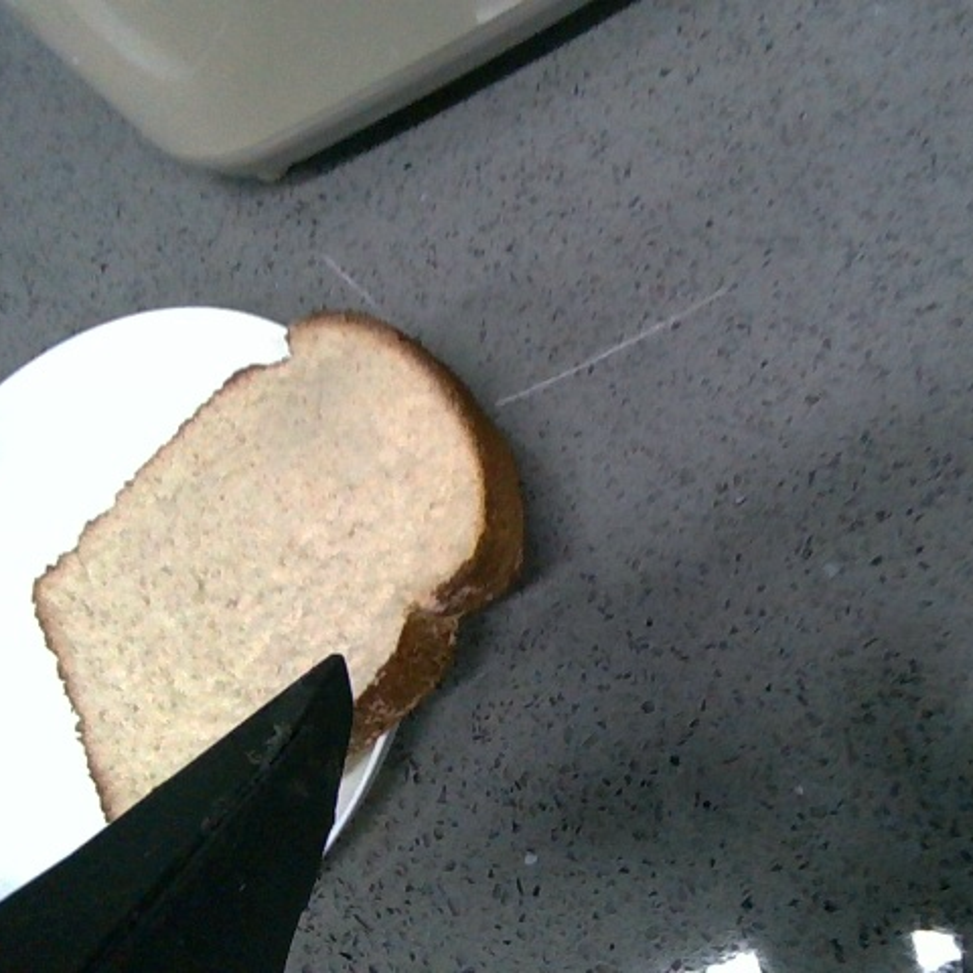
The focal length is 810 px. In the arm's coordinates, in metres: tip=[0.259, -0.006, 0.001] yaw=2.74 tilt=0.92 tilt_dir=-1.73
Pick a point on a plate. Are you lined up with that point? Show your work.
Plate: at (55, 440)
Spot straight below the gripper: (747, 731)
Offset right in the picture ~ -0.204 m
Offset up in the picture ~ 0.085 m
Picture right, in the arm's axes = (cos(yaw), sin(yaw)) = (cos(2.74), sin(2.74)) = (-0.920, 0.391)
Picture up, in the arm's axes = (-sin(yaw), cos(yaw)) = (-0.391, -0.920)
Move = offset right * picture right + offset up * picture up = -0.204 * (-0.920, 0.391) + 0.085 * (-0.391, -0.920) = (0.154, -0.158) m
Target = tip + move = (0.259, -0.006) + (0.154, -0.158) = (0.413, -0.164) m
Distance to move = sqrt(0.154**2 + (-0.158)**2) = 0.221 m
Lined up (within 0.02 m)? 0.221 >= 0.02, so no
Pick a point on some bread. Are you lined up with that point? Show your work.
Bread: at (329, 507)
Spot straight below the gripper: (747, 731)
Offset right in the picture ~ -0.088 m
Offset up in the picture ~ 0.047 m
Picture right, in the arm's axes = (cos(yaw), sin(yaw)) = (cos(2.74), sin(2.74)) = (-0.920, 0.391)
Picture up, in the arm's axes = (-sin(yaw), cos(yaw)) = (-0.391, -0.920)
Move = offset right * picture right + offset up * picture up = -0.088 * (-0.920, 0.391) + 0.047 * (-0.391, -0.920) = (0.063, -0.078) m
Target = tip + move = (0.259, -0.006) + (0.063, -0.078) = (0.322, -0.084) m
Distance to move = sqrt(0.063**2 + (-0.078)**2) = 0.100 m
Lined up (within 0.02 m)? 0.100 >= 0.02, so no
